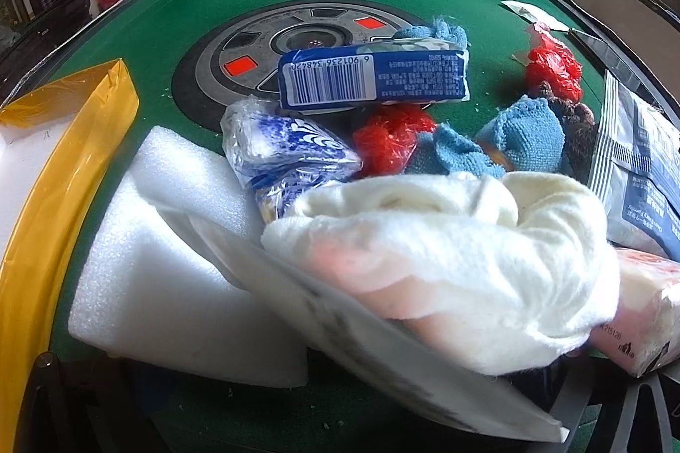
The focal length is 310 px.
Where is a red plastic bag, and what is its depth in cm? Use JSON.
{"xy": [384, 143], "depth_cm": 10.5}
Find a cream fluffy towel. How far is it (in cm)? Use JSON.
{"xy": [501, 273], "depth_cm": 5.4}
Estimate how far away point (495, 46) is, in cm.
22.8
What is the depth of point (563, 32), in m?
0.279
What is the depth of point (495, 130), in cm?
10.7
